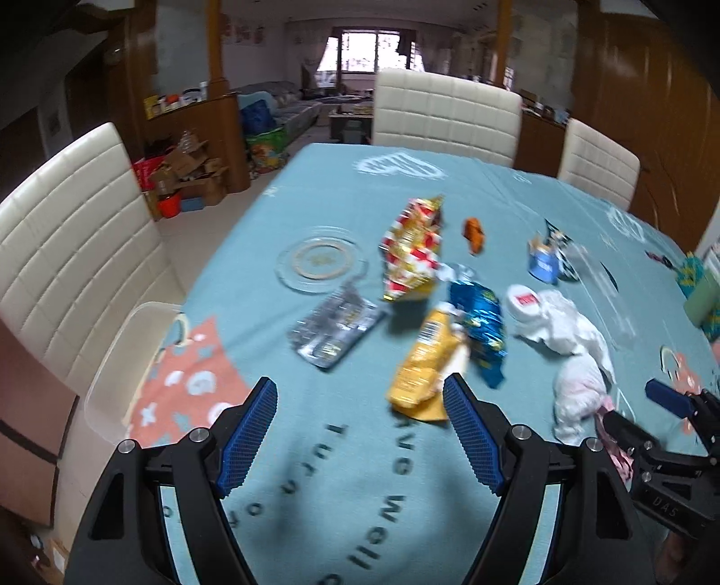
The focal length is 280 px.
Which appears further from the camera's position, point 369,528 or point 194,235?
point 194,235

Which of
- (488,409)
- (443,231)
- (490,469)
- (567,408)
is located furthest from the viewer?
(443,231)

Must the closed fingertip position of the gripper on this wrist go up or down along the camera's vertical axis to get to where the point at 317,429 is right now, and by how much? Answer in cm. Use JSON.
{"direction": "down", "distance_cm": 4.2}

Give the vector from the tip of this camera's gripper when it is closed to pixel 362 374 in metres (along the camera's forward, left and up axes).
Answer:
(0.056, -0.001, -0.012)

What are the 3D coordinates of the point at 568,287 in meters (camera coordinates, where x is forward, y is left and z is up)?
(0.259, -0.244, 0.022)

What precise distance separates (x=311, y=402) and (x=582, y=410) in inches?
7.46

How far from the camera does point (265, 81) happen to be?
10.736 ft

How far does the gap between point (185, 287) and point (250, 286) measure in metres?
1.36

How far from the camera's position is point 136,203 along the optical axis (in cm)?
39.6

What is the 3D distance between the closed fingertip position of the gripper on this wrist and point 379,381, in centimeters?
5.6

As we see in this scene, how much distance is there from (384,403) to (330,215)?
0.777 ft

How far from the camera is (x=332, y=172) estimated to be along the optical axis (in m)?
0.42

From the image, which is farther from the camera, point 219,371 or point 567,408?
point 219,371

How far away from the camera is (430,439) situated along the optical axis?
0.16m

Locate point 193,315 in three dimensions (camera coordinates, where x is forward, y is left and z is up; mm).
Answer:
(215, 149, -8)

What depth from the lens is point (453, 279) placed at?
0.832 feet

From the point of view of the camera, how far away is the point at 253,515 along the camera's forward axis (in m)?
0.12

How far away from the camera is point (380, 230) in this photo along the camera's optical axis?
0.994 feet

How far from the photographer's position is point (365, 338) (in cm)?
20.7

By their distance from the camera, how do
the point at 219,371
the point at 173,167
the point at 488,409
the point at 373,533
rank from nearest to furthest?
the point at 488,409
the point at 373,533
the point at 219,371
the point at 173,167

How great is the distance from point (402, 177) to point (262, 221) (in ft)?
0.78

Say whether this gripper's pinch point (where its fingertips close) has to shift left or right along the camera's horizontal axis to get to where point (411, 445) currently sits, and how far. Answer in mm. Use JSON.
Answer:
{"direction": "right", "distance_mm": 32}

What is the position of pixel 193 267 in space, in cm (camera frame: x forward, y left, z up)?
(140.5, 97.7, 22.8)

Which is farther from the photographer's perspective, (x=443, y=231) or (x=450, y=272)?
(x=443, y=231)

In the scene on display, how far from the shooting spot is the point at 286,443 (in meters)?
0.15

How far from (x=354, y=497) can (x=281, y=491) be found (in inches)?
1.67

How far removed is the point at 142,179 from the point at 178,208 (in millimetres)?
445
